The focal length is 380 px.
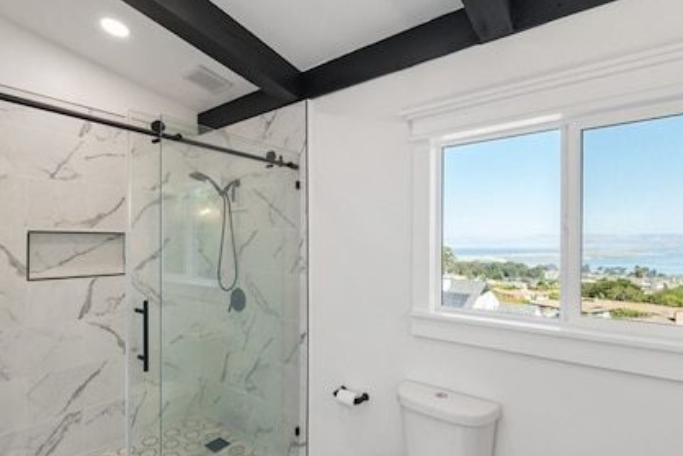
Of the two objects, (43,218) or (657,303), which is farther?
(43,218)

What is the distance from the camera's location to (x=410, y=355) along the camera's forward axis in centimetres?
177

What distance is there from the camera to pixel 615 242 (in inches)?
57.9

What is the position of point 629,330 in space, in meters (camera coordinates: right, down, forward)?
(1.01, 0.37, 1.39)

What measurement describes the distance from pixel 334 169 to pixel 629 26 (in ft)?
4.23

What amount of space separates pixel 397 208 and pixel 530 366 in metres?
0.86

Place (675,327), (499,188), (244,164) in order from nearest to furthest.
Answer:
(675,327) < (499,188) < (244,164)

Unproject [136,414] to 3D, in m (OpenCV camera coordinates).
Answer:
(-0.95, 0.86, 1.67)

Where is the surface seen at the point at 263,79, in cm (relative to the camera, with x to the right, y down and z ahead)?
(-41, -77, 202)

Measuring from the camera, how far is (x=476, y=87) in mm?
1661

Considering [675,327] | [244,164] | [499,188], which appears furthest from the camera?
[244,164]

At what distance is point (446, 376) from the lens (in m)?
1.66

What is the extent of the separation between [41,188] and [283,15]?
5.44ft

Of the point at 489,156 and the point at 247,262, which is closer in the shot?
the point at 489,156

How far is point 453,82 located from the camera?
1.72 meters

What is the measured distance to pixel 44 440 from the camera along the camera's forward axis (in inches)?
81.0

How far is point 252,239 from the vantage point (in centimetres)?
211

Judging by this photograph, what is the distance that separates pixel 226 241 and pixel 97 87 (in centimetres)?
135

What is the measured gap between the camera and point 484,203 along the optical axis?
1.75 meters

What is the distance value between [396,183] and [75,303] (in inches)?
80.2

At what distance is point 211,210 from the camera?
1920 millimetres

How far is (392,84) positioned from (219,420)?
77.2 inches
